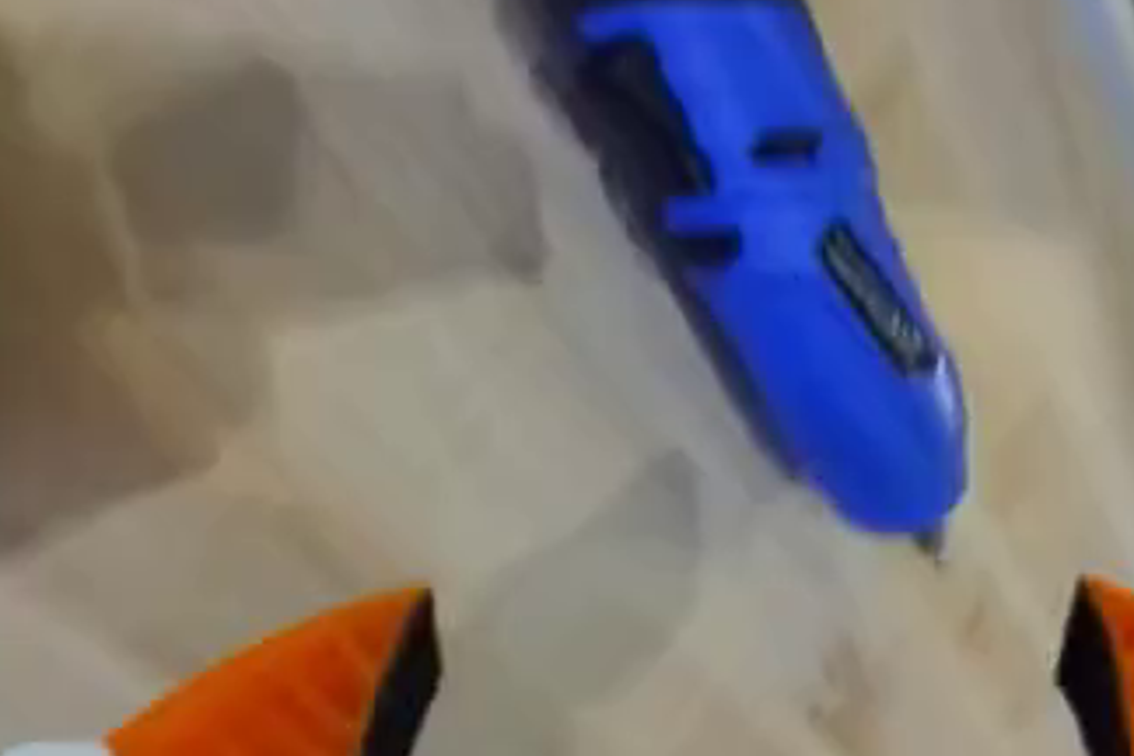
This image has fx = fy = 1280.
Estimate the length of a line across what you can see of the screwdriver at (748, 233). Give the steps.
Actual size ~ 5.3 cm
Opposite edges: (660, 272), (872, 180)
Apparent size = sqrt((872 - 660)**2 + (272 - 180)**2) = 231 px
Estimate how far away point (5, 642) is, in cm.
21.4
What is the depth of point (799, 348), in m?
0.27
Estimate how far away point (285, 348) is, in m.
0.23
